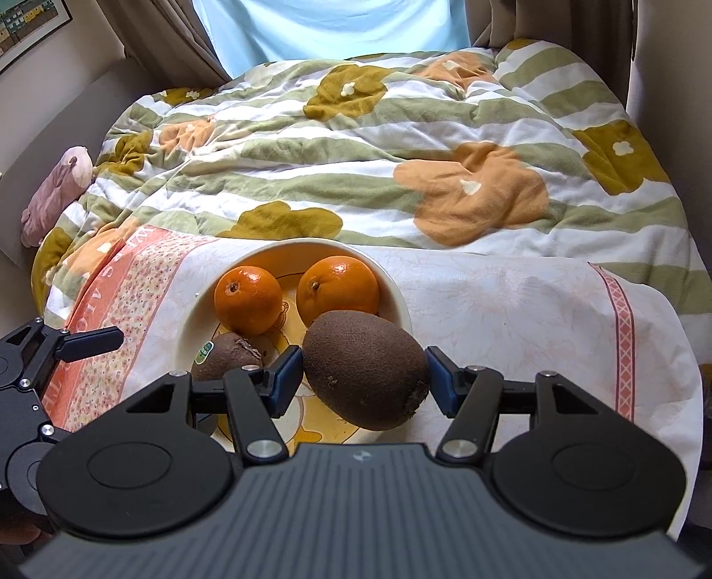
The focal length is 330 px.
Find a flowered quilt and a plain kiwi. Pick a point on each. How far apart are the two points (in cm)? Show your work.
Flowered quilt: at (510, 151), depth ~ 56.8 cm
Plain kiwi: at (364, 366), depth ~ 11.8 cm
Offset in the image plane ~ 39.8 cm
Depth offset = 56.8 - 11.8 = 45.0 cm
Total distance = sqrt(offset in the image plane**2 + depth offset**2) = sqrt(39.8**2 + 45.0**2) = 60.1 cm
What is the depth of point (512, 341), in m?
0.226
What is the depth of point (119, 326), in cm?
33.1
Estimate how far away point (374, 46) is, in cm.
114.4
